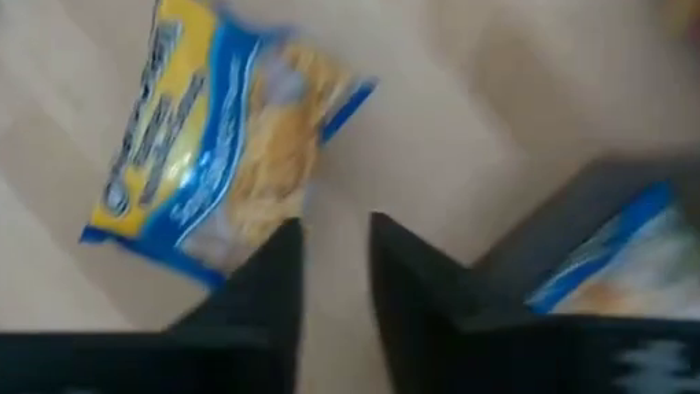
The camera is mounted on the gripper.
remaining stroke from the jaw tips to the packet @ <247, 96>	0.10 m.
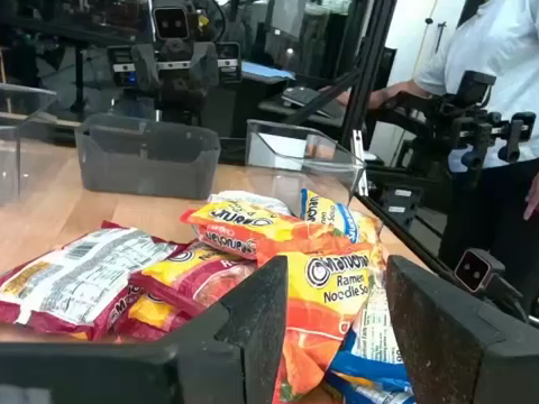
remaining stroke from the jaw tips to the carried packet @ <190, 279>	0.16 m.
